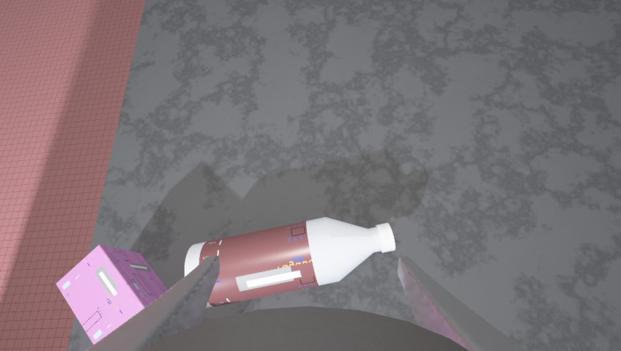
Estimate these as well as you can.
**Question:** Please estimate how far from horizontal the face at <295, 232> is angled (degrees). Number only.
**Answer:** 33

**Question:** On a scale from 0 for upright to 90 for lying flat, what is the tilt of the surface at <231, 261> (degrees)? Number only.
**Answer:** 86

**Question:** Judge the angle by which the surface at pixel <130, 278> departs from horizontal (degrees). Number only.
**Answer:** 90

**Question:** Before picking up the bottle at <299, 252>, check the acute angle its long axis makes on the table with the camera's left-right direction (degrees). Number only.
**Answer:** 11

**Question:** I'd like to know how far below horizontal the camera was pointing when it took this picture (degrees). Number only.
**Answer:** 68

